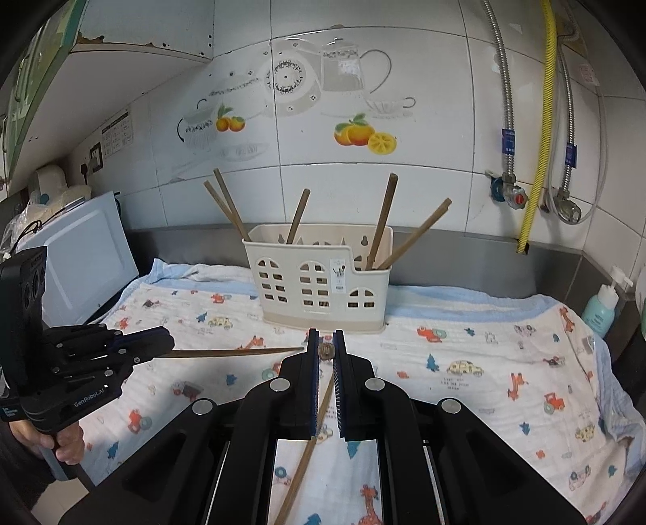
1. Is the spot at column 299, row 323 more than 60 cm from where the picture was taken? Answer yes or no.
No.
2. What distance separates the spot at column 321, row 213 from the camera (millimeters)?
Roughly 438 mm.
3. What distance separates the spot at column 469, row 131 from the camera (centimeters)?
Roughly 29.8 cm.
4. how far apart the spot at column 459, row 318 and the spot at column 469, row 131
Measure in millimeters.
Roughly 310 mm.
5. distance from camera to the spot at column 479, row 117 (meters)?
Roughly 0.280 m.
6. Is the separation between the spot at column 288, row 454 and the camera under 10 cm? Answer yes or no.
No.
